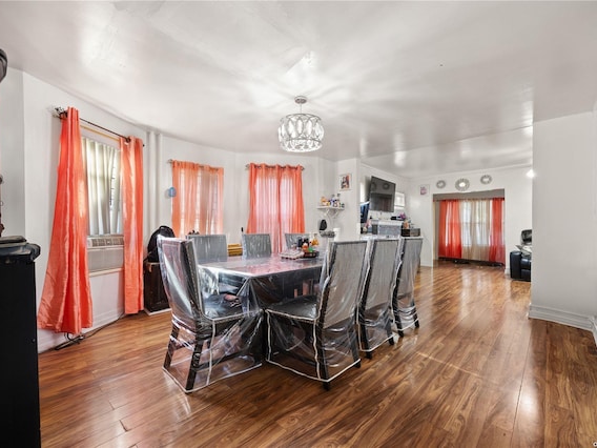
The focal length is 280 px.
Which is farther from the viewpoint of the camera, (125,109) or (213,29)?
(125,109)

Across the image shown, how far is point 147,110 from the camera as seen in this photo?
303 cm

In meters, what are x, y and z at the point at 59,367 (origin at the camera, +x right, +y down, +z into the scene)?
(-1.84, 1.10, 2.11)

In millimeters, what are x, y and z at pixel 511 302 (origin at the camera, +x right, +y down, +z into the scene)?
(3016, 1109, 3999)

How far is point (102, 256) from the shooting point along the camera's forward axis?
3.06 metres

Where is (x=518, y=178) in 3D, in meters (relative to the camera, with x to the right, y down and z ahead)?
(5.03, -1.05, 6.44)

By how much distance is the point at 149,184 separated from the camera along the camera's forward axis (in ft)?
12.3

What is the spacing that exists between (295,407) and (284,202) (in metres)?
3.61

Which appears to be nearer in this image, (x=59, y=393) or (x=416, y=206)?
(x=59, y=393)

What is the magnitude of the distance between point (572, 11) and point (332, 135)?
8.31 ft

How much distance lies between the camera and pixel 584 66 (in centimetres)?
224

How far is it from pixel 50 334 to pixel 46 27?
2.42 m

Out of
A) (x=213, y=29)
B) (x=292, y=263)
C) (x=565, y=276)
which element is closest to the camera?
(x=213, y=29)

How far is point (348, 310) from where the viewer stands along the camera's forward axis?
2.07 meters

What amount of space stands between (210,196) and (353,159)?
2675 mm

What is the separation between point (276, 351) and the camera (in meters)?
2.26

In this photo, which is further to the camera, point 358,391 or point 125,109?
point 125,109

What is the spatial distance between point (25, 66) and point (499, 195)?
9.07 meters

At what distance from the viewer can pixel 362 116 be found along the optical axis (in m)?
3.20

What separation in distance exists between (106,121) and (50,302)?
1.97 meters

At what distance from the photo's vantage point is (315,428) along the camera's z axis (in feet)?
4.89

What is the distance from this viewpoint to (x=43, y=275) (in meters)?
2.45

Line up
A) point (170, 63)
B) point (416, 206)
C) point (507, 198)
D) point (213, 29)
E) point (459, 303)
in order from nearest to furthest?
point (213, 29) → point (170, 63) → point (459, 303) → point (507, 198) → point (416, 206)
